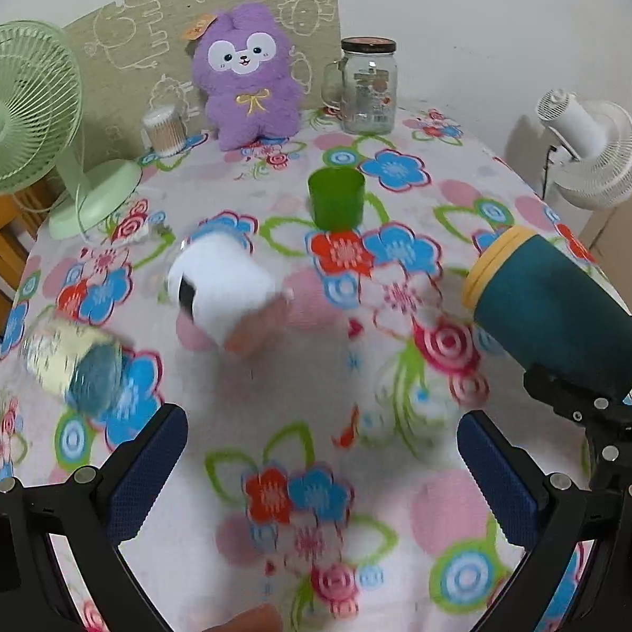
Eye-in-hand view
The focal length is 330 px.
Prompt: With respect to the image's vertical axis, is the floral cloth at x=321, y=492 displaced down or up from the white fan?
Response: Down

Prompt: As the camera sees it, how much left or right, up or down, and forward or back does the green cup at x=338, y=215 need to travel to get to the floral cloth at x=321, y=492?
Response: Left 1.6 centimetres, down 20.2 centimetres and back 10.4 centimetres

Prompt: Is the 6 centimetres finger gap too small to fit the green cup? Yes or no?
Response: No

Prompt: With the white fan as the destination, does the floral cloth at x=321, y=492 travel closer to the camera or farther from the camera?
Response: Farther

